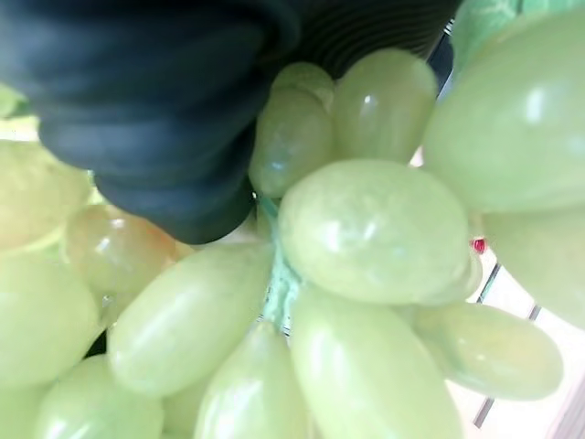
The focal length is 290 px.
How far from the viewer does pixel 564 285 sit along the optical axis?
0.209 feet

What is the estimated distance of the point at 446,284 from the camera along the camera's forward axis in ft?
0.211

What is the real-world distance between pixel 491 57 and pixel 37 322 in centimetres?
11.3

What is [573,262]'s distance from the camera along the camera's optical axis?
6.1 cm

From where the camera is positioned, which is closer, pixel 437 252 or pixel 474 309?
pixel 437 252

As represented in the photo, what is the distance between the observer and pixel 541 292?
6.9cm

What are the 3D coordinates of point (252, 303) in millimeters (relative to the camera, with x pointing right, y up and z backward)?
(-6, -18, -73)

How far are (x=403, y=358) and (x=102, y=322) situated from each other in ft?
0.246

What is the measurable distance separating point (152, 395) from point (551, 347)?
0.107 m

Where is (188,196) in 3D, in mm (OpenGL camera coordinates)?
(-18, 8, -60)

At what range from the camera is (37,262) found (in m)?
0.069

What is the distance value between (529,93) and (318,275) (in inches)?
1.99

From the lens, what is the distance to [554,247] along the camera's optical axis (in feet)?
0.204

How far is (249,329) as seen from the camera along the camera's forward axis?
0.073 metres

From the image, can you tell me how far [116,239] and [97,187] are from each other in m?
0.017

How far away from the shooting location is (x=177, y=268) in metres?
0.070

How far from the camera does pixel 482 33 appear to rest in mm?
73

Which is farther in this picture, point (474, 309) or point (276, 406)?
point (474, 309)

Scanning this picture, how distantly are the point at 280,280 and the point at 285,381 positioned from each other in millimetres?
25

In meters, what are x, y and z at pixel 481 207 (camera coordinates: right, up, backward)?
(0.045, 0.006, -0.064)
